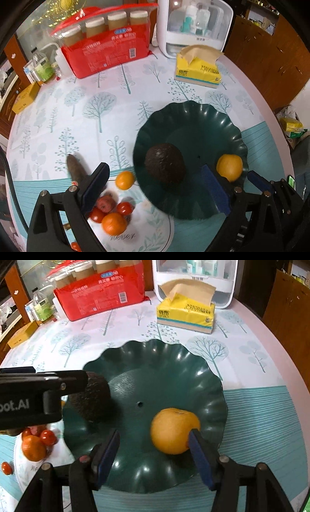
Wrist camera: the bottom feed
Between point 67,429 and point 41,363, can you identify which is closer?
point 67,429

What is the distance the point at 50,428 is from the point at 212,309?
41.8 cm

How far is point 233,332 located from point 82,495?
40.4cm

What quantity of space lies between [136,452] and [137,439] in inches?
0.68

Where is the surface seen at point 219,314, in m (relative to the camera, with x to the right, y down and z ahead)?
(0.198, -0.224, 0.362)

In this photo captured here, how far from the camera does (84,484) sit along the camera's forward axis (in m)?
0.051

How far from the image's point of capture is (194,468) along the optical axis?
5.15 inches

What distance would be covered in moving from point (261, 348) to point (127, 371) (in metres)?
0.326

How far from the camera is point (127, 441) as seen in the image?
0.566 feet

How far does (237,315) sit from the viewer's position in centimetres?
36.7

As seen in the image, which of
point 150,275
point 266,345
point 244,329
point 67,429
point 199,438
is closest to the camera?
point 199,438

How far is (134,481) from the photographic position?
5.14 inches

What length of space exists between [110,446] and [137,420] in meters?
0.098

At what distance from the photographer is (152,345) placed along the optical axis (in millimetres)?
246

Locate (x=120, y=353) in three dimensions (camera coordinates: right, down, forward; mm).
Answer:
(-63, -59, 247)

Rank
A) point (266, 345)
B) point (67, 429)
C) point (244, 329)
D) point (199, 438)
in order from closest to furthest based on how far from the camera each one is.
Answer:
1. point (199, 438)
2. point (67, 429)
3. point (266, 345)
4. point (244, 329)

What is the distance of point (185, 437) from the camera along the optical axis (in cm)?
13.2

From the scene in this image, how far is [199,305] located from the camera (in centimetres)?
27.6

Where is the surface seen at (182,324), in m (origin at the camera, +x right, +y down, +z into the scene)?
(0.065, -0.145, 0.304)

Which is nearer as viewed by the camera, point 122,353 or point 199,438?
point 199,438

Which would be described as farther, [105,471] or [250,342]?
[250,342]

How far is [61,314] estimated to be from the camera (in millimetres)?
434

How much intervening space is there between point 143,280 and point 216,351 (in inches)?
13.14
